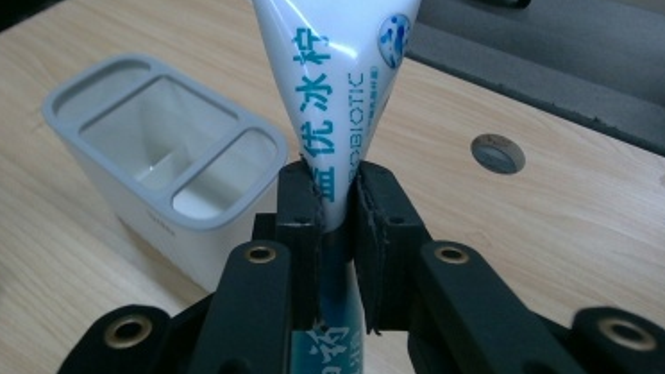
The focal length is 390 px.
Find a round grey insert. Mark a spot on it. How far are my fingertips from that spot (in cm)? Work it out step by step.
Where the fingertips would meet: at (328, 197), depth ≈ 11.2 cm
Round grey insert: at (496, 151), depth ≈ 36.7 cm
Forward = object depth - fingertip depth = 36.7 - 11.2 = 25.5 cm
Right of the fingertips ≈ 18.0 cm
Down from the fingertips ≈ -2.5 cm
Straight-line distance = √(forward² + right² + down²) = √(25.5² + 18.0² + (-2.5)²) = 31.3 cm
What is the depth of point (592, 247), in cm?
30.9
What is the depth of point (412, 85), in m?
0.418
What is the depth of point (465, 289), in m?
0.062
